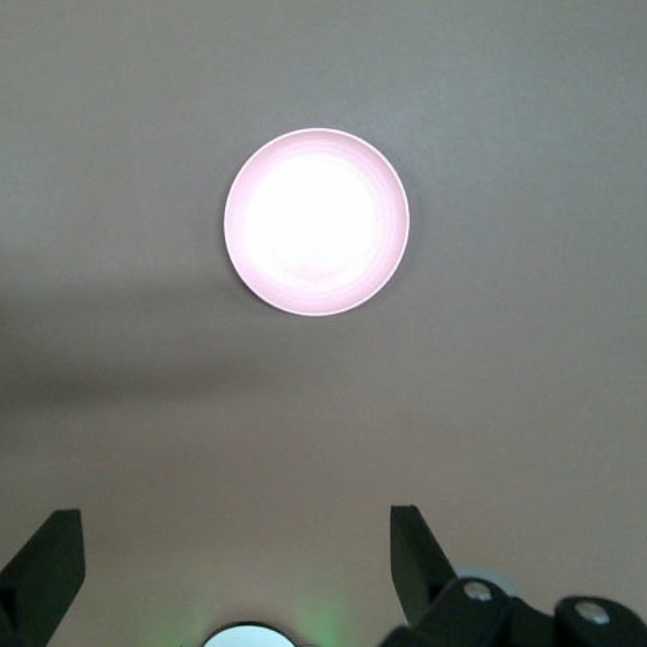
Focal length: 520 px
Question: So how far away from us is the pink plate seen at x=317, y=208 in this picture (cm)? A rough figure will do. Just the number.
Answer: 56

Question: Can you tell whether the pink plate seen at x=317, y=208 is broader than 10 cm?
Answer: Yes.

